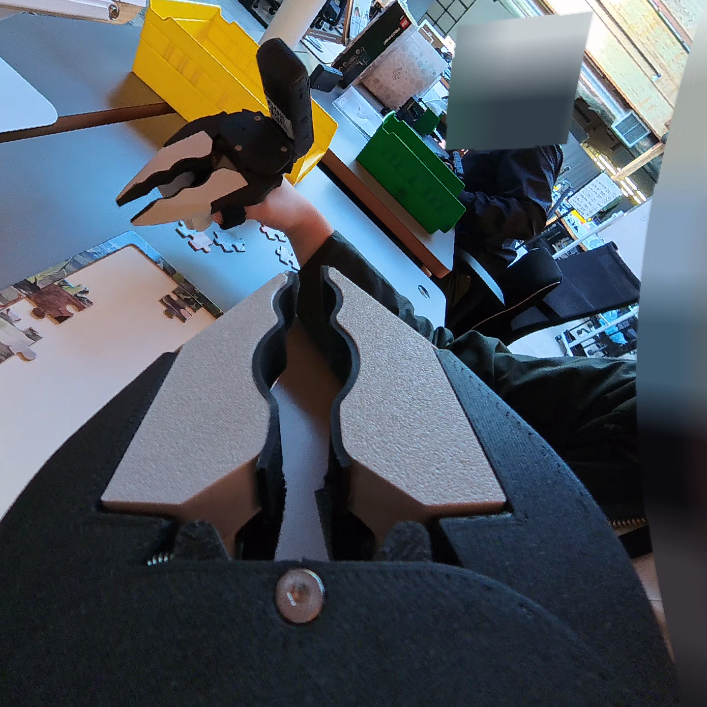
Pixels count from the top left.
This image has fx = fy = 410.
Figure out whether the point at column 35, row 293 or the point at column 539, row 170 is nearer the camera. Answer: point at column 35, row 293
Which is nearer to us in this shot, the point at column 242, row 704 or the point at column 345, row 210? Answer: point at column 242, row 704
Find the depth of the point at column 47, row 147. Give it in cm. Number only. Answer: 35.9
Find the distance between the point at column 539, row 170 and the point at column 47, row 147. Give it in cm. Number only. Answer: 132.7
Does the point at column 210, row 165 sit beyond the 15 cm mark from the camera? (Y/N) Answer: Y
Please compute the straight-line distance between the point at column 377, row 505 and the point at column 242, row 704. Give it in cm. Number only. Answer: 3.4
distance from the point at column 35, row 293 to the point at column 210, row 165 (cm)? Number only. Answer: 18.0
How far back from the lens is the point at column 377, row 505 (cm)? Number only. Answer: 7.3
